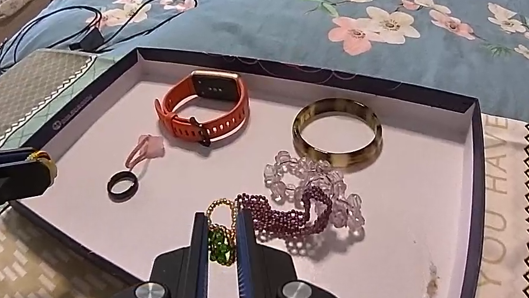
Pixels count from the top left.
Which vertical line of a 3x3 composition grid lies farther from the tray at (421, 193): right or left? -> left
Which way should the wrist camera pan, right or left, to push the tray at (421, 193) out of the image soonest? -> left
